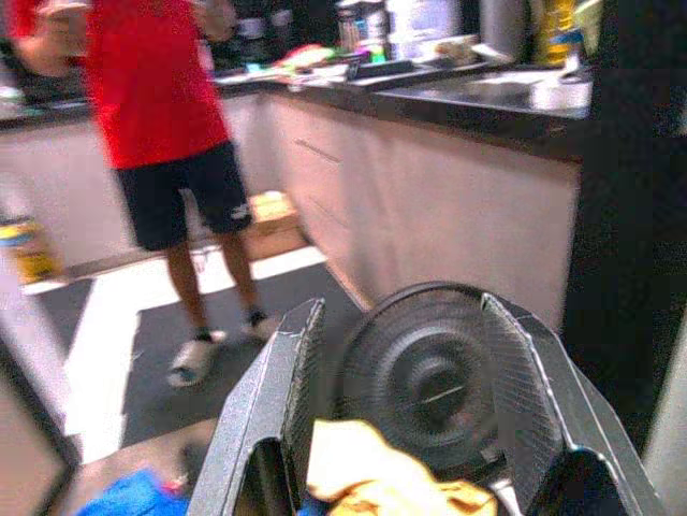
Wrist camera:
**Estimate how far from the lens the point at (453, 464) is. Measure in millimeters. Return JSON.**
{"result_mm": 659}

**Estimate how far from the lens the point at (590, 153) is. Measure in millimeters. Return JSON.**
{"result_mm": 511}

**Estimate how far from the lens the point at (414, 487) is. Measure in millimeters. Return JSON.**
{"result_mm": 395}

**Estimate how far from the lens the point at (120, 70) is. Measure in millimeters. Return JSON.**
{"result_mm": 998}

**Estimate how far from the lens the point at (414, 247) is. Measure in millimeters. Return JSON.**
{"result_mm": 1060}

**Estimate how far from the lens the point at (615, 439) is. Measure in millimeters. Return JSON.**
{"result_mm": 64}

